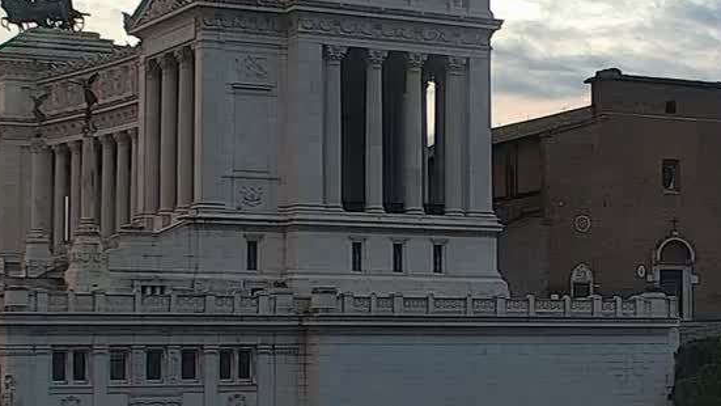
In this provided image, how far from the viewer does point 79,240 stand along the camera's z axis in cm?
7092

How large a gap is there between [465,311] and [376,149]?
8.19 metres

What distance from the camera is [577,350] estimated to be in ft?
248

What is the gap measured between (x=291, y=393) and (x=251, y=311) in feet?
11.5

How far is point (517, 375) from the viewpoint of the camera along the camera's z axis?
74.1m

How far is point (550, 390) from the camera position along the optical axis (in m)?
74.8

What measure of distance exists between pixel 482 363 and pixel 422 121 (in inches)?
430

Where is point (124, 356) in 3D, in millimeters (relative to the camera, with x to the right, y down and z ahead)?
(-8318, 5432, 66510)

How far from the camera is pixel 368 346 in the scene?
71.0 metres

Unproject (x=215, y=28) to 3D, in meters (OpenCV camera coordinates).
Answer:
(-5.78, -6.95, 75.15)

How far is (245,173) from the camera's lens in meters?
75.4

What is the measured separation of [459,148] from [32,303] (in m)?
21.3

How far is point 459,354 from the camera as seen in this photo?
7293 cm

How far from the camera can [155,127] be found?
79679mm

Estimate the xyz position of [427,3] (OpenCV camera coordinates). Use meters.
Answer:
(2.75, -8.21, 77.58)

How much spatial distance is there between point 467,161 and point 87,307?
19.9 m

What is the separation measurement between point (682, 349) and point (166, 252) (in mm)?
22306

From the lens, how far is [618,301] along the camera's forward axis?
77.5 metres
